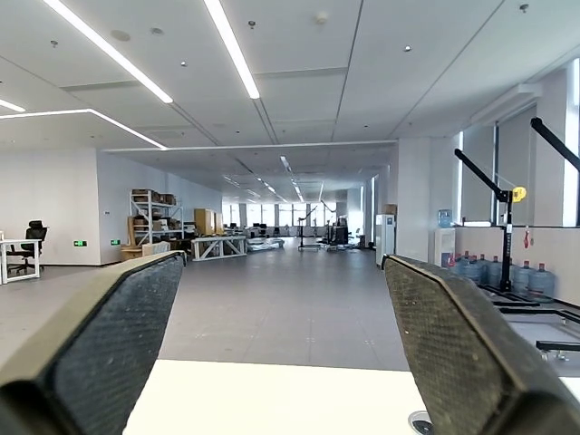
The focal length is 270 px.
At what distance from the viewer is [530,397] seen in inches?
1.96

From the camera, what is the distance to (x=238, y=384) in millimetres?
383

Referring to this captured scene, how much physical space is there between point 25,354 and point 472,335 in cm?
9.1

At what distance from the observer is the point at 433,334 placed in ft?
0.230

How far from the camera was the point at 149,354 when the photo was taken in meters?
0.081

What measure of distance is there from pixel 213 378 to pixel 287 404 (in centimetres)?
11.7

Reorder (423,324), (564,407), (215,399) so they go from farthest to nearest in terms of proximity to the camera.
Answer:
(215,399) → (423,324) → (564,407)

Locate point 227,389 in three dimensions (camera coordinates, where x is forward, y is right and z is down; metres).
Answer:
(0.374, -0.084, 0.206)

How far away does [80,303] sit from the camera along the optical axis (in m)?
0.062

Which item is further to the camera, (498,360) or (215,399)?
(215,399)

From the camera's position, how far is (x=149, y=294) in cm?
7.8

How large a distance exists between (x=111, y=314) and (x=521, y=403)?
0.087 metres

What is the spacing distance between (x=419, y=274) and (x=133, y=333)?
0.256 ft

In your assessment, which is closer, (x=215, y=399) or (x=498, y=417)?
(x=498, y=417)

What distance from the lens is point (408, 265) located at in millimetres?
83

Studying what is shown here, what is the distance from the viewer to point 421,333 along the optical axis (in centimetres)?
7.5

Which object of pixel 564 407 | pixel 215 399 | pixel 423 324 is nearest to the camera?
pixel 564 407

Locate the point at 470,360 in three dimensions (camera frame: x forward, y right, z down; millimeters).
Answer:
(60, 40, 27)

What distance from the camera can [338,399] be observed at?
358mm

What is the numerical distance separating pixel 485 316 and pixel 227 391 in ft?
1.254

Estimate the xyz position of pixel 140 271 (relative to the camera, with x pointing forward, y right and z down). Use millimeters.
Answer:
(74, -40, 9)

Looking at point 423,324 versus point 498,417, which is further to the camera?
point 423,324
